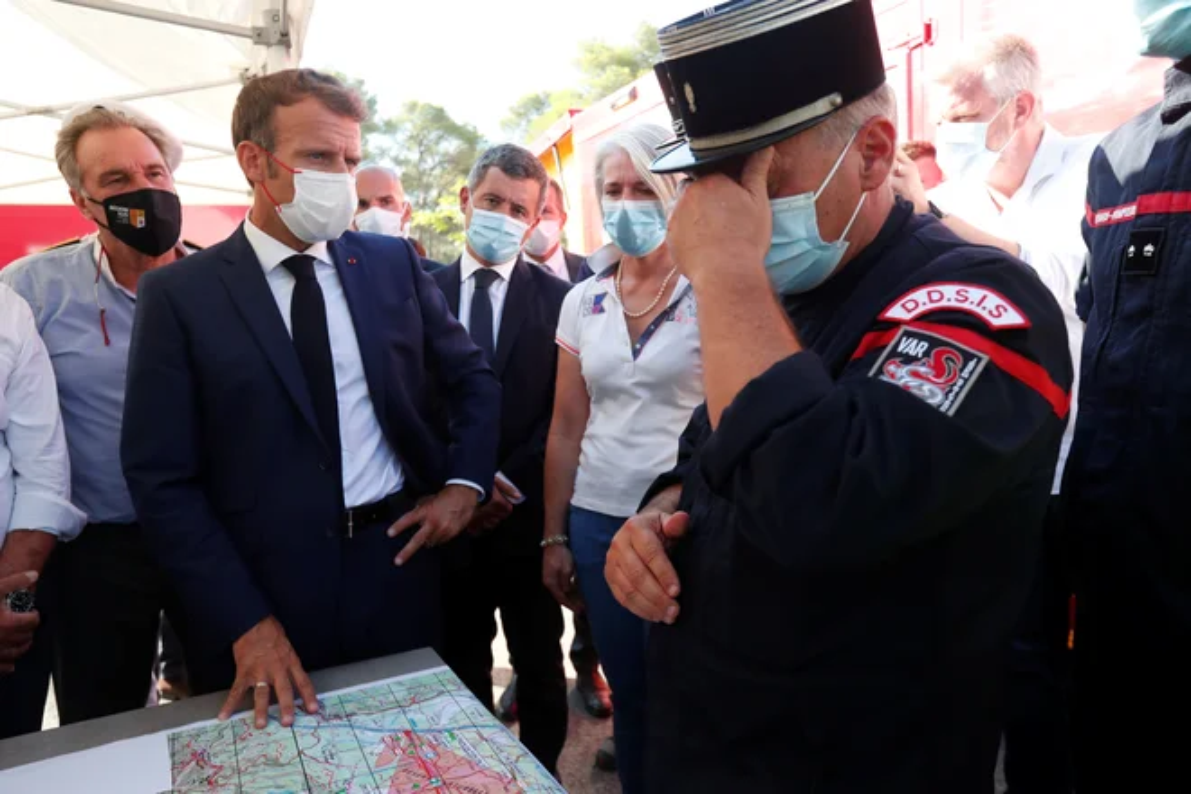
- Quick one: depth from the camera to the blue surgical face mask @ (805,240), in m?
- Close to 0.99 metres.
